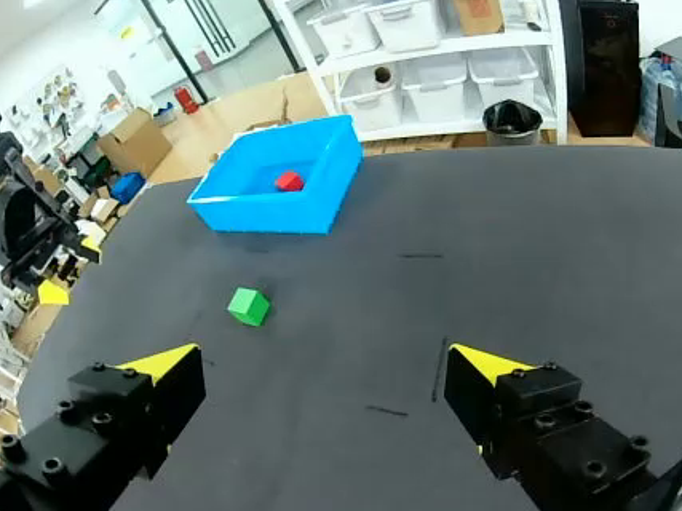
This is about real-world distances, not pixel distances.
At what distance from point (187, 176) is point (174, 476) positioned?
253.5cm

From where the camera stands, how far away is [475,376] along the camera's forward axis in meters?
0.091

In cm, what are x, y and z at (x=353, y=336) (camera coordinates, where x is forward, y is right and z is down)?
(31.5, 1.2, 7.7)

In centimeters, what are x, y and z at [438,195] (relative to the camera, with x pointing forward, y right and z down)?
(38.6, 11.6, -7.0)

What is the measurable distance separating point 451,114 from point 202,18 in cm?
327.3

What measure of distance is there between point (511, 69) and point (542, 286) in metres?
1.433

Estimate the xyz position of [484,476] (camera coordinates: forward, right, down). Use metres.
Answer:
(0.192, 0.104, 0.164)

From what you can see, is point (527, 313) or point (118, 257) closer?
point (527, 313)

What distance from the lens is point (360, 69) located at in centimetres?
152.8

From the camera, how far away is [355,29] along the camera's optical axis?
1217mm

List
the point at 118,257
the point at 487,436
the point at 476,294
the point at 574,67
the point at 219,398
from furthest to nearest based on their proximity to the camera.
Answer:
the point at 574,67
the point at 118,257
the point at 219,398
the point at 476,294
the point at 487,436

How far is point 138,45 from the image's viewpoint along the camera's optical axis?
321.4 cm

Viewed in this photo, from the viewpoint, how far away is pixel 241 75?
342.8 cm

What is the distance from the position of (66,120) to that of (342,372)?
15.989 feet

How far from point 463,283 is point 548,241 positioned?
0.321 feet

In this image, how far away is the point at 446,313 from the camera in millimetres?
292

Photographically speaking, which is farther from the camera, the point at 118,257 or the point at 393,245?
the point at 118,257

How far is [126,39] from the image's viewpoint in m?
3.130

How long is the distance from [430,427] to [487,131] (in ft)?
4.068

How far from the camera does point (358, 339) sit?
12.25 inches

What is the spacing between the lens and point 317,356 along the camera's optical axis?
0.315m

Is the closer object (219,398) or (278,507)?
(278,507)

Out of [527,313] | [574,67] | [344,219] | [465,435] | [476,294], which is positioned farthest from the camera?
[574,67]
